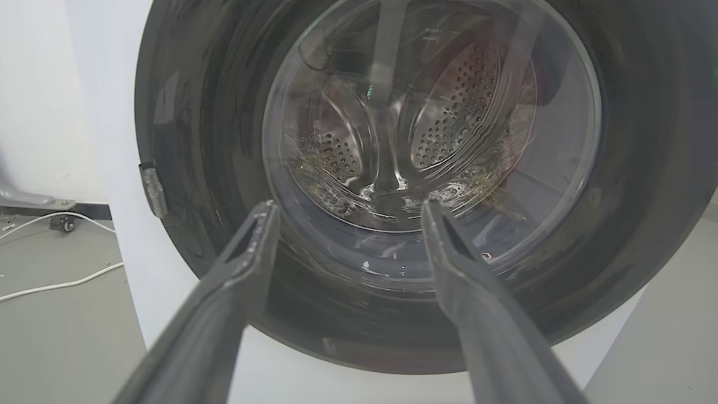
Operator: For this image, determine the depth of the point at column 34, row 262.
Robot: 36.8 inches
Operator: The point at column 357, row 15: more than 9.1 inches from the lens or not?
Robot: yes
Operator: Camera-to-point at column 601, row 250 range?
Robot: 14.3 inches
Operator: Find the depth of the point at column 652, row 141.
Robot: 11.9 inches
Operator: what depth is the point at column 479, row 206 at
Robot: 16.7 inches
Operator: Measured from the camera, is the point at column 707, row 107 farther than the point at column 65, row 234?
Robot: no
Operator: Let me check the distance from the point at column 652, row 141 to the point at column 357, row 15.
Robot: 10.8 inches
